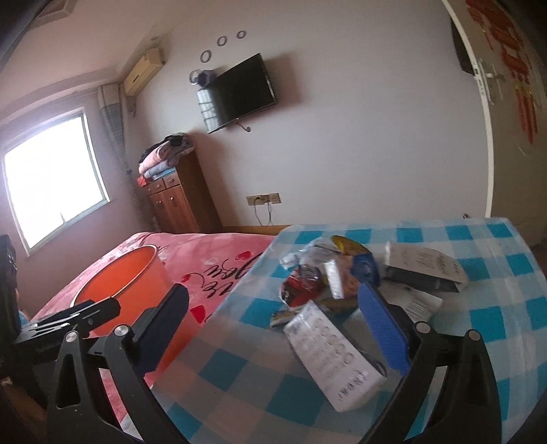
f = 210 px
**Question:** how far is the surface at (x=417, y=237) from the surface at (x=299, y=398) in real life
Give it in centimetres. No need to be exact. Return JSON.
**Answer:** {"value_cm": 34}

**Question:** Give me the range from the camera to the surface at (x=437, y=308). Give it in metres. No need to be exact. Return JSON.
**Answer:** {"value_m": 0.19}

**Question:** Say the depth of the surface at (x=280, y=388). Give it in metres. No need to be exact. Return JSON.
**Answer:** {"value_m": 0.19}

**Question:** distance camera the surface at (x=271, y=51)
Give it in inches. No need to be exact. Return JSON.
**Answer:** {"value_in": 44}

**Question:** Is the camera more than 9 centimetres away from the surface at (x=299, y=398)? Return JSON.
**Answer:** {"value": true}

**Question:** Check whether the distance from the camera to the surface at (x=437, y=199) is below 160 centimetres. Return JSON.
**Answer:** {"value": true}

